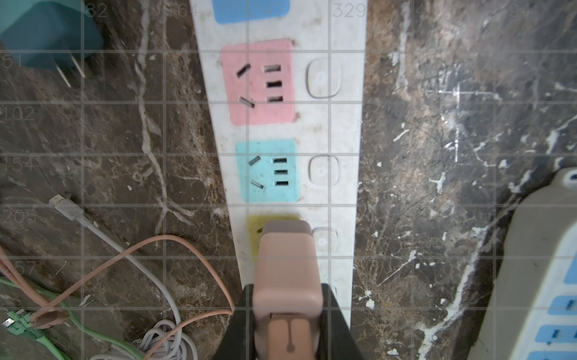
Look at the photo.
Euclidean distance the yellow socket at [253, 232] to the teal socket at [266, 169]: 4.0 centimeters
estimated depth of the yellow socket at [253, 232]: 12.7 centimeters
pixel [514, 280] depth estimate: 13.5 centimeters
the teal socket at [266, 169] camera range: 11.2 centimeters
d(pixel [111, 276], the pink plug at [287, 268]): 21.9 centimeters
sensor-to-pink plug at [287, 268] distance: 7.9 centimeters
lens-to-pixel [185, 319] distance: 20.9 centimeters
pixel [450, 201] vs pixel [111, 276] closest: Pixel [450, 201]
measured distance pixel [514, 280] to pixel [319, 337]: 15.5 centimeters
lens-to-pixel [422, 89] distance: 11.7 centimeters
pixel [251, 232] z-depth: 12.7 centimeters
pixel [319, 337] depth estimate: 7.4 centimeters
